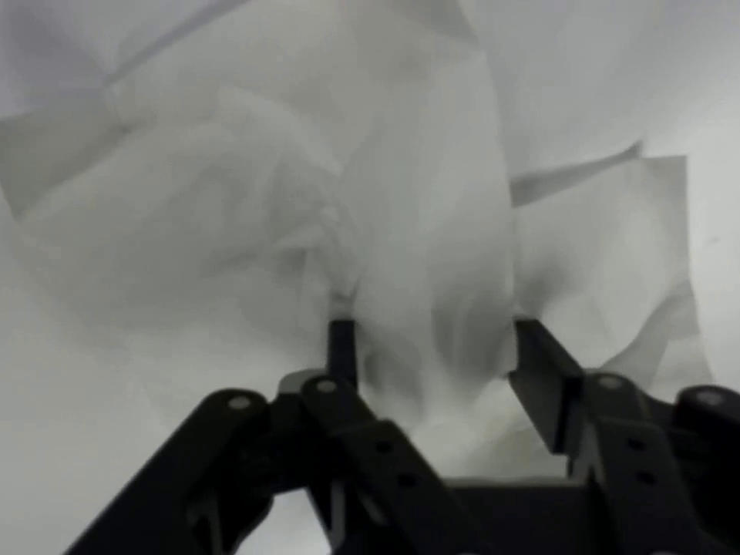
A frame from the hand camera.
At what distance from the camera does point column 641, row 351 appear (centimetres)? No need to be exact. 18cm.
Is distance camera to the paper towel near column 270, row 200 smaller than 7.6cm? No.
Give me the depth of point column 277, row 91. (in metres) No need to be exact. 0.14m.
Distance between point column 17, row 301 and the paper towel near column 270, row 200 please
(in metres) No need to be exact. 0.08m.
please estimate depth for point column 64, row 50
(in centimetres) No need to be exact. 13cm.
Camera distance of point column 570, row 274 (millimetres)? 165mm.
